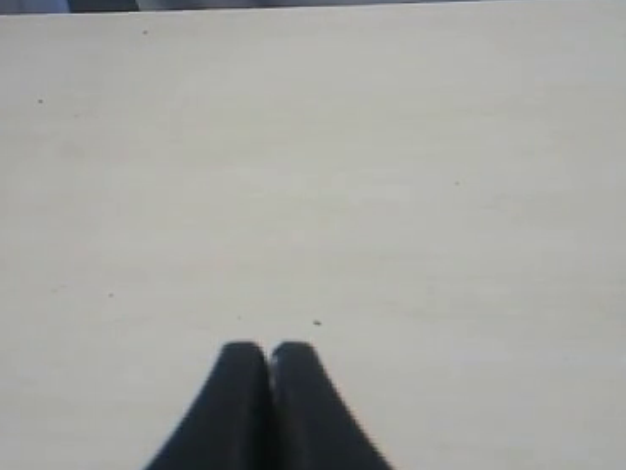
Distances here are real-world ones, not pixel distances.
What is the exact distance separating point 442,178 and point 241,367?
374 millimetres

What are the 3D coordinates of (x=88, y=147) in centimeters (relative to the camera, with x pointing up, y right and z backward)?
(5.4, -14.0, -51.0)

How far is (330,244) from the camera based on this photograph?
426mm

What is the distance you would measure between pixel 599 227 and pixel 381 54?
0.757 ft

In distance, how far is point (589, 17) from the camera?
0.637 metres

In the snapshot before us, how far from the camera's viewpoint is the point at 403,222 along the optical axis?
0.438 metres

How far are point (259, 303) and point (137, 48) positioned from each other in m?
0.312

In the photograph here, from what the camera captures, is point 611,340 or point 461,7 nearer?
point 611,340

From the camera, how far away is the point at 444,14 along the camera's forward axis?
65.4cm

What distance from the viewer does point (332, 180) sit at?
1.553 ft

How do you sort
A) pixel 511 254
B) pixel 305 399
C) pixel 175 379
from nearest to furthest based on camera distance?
pixel 305 399 → pixel 175 379 → pixel 511 254

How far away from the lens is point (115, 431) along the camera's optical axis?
33.6 centimetres

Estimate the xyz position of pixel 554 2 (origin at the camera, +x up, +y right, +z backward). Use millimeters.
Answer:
(184, 190, -663)

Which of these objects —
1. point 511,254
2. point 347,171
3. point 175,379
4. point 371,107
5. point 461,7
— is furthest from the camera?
point 461,7

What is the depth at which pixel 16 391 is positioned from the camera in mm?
354

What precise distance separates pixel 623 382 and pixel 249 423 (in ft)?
0.957

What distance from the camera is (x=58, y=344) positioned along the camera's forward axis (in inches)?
14.76

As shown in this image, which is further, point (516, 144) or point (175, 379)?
point (516, 144)

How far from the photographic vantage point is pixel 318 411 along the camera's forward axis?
96 millimetres

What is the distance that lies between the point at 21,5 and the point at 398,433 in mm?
882

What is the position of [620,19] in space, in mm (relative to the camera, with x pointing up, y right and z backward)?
(162, 229, -632)

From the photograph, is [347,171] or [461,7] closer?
[347,171]

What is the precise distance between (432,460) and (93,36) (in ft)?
1.513
